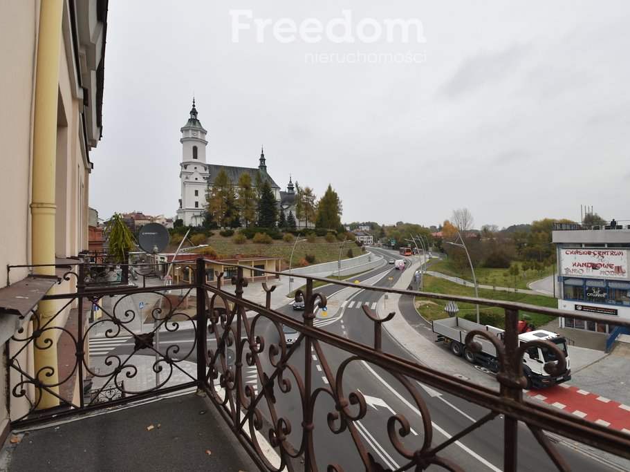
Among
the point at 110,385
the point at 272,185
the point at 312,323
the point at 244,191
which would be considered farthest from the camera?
the point at 272,185

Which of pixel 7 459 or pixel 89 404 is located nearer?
pixel 7 459

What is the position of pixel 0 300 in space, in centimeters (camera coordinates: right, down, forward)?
(-152, 32, 164)

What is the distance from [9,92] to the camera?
226 centimetres

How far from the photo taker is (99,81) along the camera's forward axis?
6.92 metres

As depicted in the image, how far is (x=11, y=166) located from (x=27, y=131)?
64 cm

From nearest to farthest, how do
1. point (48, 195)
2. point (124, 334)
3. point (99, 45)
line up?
point (48, 195)
point (99, 45)
point (124, 334)

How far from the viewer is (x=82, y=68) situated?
5.72 m

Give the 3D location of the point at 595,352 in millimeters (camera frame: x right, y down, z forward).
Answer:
(2002, 836, 2248)

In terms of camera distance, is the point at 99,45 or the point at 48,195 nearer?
the point at 48,195

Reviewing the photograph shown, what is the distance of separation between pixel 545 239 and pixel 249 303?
234ft

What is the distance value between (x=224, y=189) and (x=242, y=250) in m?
14.7

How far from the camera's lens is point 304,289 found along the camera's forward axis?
2.00 metres

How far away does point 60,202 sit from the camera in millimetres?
5380

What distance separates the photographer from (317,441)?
824 centimetres

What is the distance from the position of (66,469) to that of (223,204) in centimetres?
5372

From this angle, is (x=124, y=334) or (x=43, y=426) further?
(x=124, y=334)

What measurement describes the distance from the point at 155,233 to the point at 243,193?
45.6 m

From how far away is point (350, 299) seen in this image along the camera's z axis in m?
2.30

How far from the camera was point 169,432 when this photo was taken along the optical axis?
109 inches

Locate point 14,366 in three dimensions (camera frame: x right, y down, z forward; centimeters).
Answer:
(-229, 100, 258)

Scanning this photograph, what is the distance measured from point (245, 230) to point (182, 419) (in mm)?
47501

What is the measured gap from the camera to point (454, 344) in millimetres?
7583
